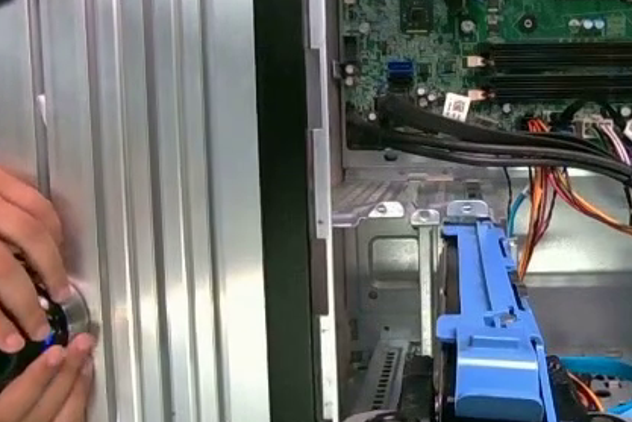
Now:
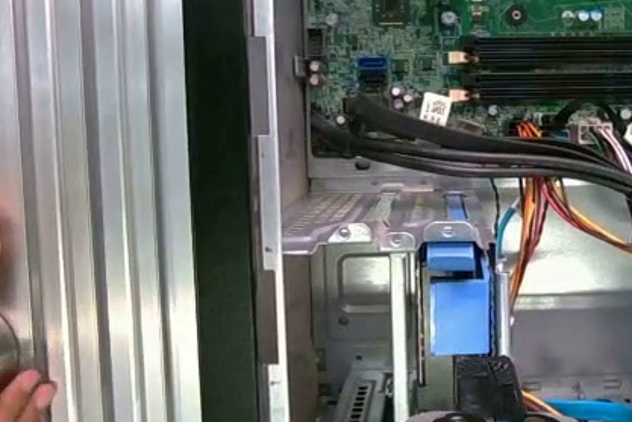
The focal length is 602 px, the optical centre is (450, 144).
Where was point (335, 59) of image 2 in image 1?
[367, 63]
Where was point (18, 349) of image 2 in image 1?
[89, 316]
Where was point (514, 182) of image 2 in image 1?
[524, 171]
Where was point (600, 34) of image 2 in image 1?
[603, 40]
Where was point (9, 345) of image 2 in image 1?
[82, 312]
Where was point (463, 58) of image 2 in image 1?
[480, 62]
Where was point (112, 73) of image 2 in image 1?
[171, 75]
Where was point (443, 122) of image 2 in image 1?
[462, 118]
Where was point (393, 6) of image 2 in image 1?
[418, 16]
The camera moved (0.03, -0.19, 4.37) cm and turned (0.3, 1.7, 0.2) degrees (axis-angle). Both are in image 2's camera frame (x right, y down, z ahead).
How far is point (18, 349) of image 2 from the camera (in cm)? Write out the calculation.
Same point in image 1: (89, 316)
Lens distortion: small
Corrected for the turn = (89, 316) rotated by (-0.3, -1.7, -0.2) degrees = (64, 324)
Parallax in x = 64 - 18 = 46 px
Pixels from centre = 64 - 450 = -386 px
Depth = (focal length * move right - pixels from centre * move ahead) / parallax = (602 * 0.03 - (-386) * 4.37) / 46 = (18.06 - (-1686.82)) / 46 = 1704.88 / 46 = 37.1 cm
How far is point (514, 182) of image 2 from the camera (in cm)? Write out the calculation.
Same point in image 1: (524, 171)
Lens distortion: small
Corrected for the turn = (524, 171) rotated by (-0.3, -1.7, -0.2) degrees = (506, 174)
Parallax in x = 506 - 514 = -8 px, too small to triangulate
Depth ≈ 33.0 cm
